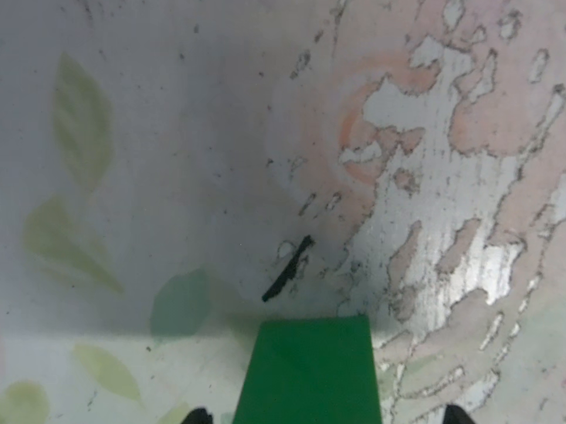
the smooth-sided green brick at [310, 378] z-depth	9.4 centimetres.
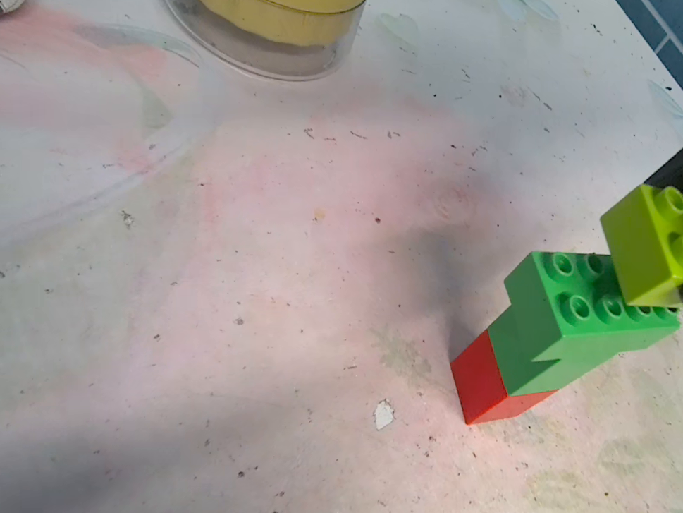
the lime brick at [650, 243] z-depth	12.4 centimetres.
